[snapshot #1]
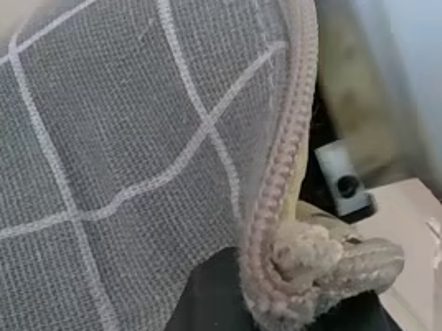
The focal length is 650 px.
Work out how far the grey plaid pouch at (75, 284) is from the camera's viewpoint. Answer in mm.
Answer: That's 112 mm.
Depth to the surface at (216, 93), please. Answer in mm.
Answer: Around 118 mm.
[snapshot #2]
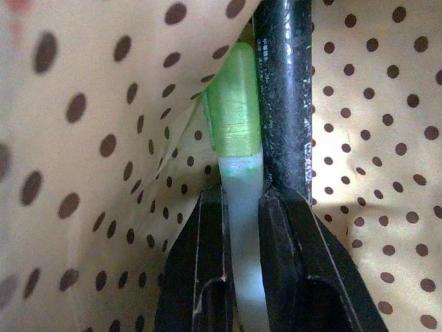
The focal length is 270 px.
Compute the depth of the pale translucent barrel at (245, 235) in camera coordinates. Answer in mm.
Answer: 89 mm from the camera.
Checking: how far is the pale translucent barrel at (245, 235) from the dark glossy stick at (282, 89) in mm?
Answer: Around 49 mm.
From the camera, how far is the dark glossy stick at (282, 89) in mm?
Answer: Depth: 87 mm.
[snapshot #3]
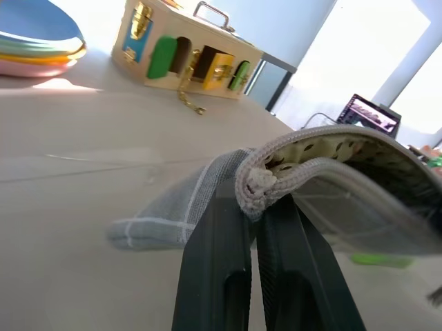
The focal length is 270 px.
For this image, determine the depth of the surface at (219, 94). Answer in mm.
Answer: Around 634 mm.
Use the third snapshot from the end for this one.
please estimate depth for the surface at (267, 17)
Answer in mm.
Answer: About 115 mm from the camera.
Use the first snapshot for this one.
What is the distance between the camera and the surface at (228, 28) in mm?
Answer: I'd estimate 122 mm.
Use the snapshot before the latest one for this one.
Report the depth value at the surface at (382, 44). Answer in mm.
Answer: About 87 mm from the camera.
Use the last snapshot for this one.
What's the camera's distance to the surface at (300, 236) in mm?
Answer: Approximately 64 mm.
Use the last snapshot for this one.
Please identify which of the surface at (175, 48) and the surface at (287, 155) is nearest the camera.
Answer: The surface at (287, 155) is closer to the camera.
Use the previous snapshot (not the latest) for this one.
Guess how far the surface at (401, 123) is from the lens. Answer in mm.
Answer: I'd say 91 mm.
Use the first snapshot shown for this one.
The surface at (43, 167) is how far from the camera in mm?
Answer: About 131 mm from the camera.
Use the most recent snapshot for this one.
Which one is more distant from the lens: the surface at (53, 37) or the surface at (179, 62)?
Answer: The surface at (179, 62) is deeper.
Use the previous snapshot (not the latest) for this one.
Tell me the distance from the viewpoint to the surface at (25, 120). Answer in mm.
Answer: Roughly 50 mm.
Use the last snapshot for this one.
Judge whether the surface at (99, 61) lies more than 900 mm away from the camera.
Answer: nope
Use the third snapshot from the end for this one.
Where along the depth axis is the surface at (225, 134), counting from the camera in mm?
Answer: 112 mm from the camera.
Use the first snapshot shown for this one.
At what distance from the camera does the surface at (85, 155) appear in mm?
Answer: It's about 130 mm away.
